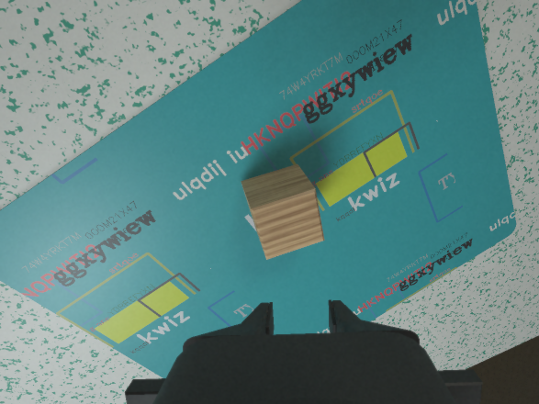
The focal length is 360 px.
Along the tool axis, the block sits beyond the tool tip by 5.5 centimetres.
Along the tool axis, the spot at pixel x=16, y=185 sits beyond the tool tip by 4.9 centimetres.
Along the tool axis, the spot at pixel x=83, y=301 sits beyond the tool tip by 7.6 centimetres.
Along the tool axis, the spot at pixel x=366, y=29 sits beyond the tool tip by 7.7 centimetres.
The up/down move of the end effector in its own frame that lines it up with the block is 3.1 centimetres up.
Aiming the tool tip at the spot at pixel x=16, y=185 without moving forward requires 14.6 centimetres to the left and 4.6 centimetres up.
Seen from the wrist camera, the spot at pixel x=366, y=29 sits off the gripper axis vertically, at 12.5 centimetres up.
